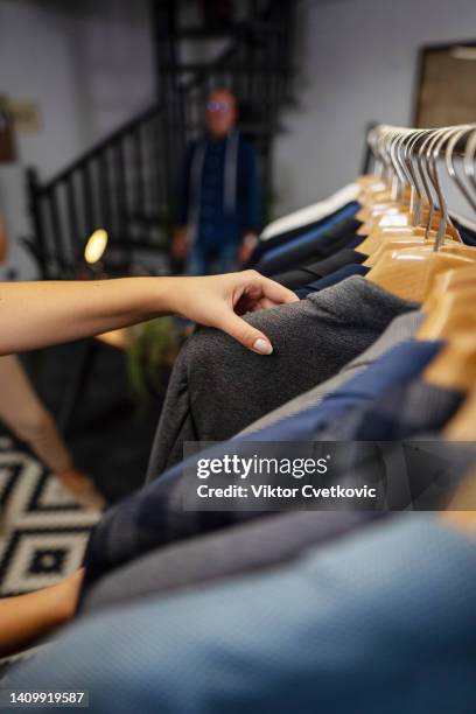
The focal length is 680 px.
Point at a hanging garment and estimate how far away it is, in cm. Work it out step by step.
Location: (176, 484)
Edges: (85, 561), (439, 348)
Size in pixels = √((439 − 85)² + (561 − 348)²) = 413 px
Actual size ≈ 37.0 cm
Distance from the camera = focal length × actual size ÷ size in pixels = 680 × 37.0 ÷ 413 = 60.9 cm
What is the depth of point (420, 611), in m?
0.508
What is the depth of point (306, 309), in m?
0.860
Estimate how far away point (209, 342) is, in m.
0.879
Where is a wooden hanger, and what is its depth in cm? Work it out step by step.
Location: (413, 271)
Edges: (366, 279), (471, 260)
Size in pixels = √((471 − 366)² + (279 − 260)²) = 107 px
Actual size ≈ 12.8 cm
Distance from the camera = focal length × actual size ÷ size in pixels = 680 × 12.8 ÷ 107 = 81.3 cm
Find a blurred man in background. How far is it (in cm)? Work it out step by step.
Location: (217, 195)
Edges: (210, 272), (226, 92)
Size in pixels = √((226 − 210)² + (272 − 92)²) = 181 px
Actual size ≈ 78.3 cm
Distance from the camera = focal length × actual size ÷ size in pixels = 680 × 78.3 ÷ 181 = 294.2 cm
